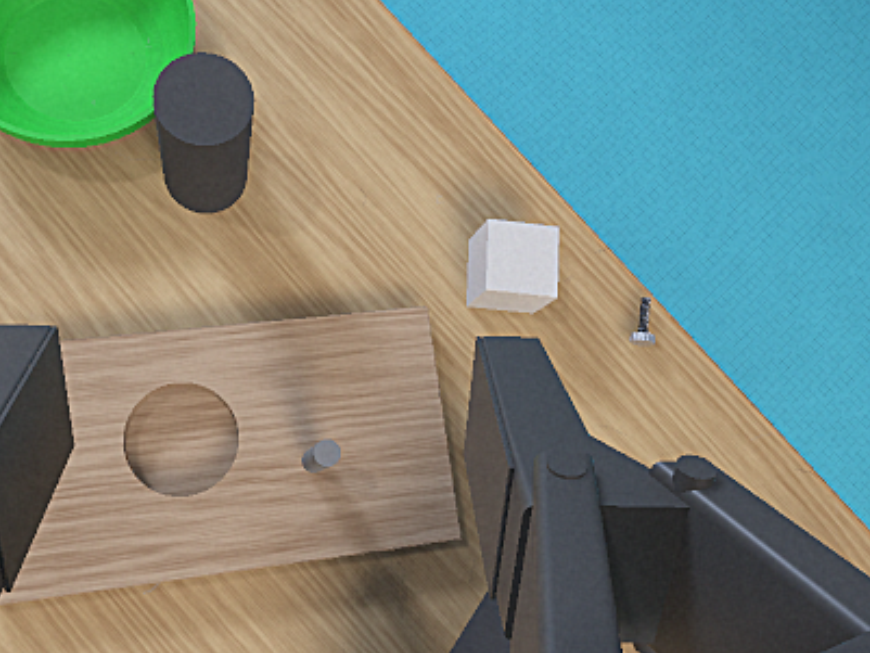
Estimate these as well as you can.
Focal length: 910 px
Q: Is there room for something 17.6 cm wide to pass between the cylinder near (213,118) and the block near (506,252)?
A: no
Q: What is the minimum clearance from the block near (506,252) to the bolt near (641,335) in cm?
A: 3.9 cm
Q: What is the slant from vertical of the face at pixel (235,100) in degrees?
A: 90 degrees
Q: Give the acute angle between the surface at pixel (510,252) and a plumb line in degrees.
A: 90 degrees
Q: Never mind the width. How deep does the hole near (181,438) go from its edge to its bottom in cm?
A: 1.1 cm
